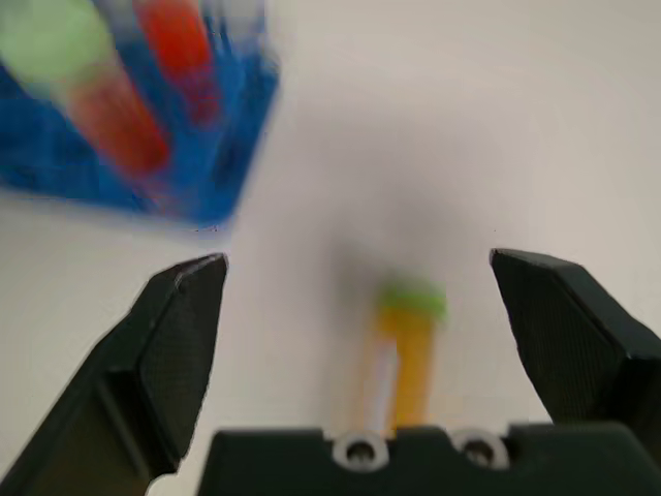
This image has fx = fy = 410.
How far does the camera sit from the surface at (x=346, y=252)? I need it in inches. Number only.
8.8
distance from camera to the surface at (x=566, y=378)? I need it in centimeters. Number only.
7.2
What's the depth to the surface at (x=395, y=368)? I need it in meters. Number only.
0.197
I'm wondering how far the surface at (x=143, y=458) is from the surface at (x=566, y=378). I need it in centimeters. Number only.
7.4
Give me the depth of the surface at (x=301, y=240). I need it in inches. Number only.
9.1
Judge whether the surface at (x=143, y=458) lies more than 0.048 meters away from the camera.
Yes.
